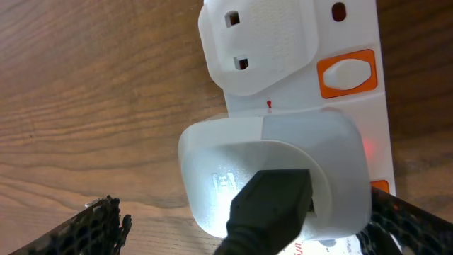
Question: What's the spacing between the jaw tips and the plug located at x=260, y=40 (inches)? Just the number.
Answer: 2.8

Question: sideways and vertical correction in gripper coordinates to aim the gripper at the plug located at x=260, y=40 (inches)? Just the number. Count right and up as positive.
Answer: 0.6, 2.5

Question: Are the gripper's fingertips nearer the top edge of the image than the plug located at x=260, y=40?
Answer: no

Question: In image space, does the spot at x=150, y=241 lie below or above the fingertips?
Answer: below

